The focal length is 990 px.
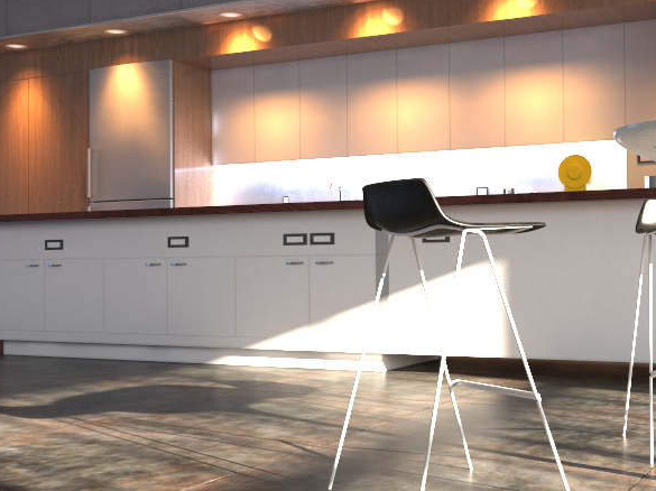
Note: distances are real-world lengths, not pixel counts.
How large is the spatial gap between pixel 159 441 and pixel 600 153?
5297mm

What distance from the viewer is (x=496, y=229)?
2591mm

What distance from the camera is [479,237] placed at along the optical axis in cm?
525

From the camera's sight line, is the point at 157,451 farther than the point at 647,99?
No

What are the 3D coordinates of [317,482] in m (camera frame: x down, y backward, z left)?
(0.67, -2.81, 0.03)

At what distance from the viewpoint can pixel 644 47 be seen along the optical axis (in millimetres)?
7414

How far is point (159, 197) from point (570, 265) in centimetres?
483

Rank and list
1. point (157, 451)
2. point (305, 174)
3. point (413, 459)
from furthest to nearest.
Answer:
point (305, 174) → point (157, 451) → point (413, 459)

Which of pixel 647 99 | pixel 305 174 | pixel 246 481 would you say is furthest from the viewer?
pixel 305 174

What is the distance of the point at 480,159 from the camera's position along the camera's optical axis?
27.3 ft

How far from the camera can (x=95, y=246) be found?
658 cm

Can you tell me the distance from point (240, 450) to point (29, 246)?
13.2ft

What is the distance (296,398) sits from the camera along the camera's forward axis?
14.9ft

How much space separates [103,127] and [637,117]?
4.79 meters

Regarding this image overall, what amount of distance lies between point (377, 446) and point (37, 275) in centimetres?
412

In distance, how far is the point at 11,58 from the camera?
32.6ft

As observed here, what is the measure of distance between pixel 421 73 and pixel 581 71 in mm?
1380

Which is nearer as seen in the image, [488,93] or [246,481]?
[246,481]

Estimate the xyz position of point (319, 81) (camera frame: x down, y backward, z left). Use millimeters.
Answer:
(-1462, -8841, 78)

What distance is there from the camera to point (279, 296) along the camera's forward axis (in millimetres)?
5869

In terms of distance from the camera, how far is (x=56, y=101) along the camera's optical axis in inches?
380

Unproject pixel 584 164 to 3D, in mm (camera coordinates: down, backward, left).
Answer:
(-615, -7405, -1941)

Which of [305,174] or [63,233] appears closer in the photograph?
[63,233]
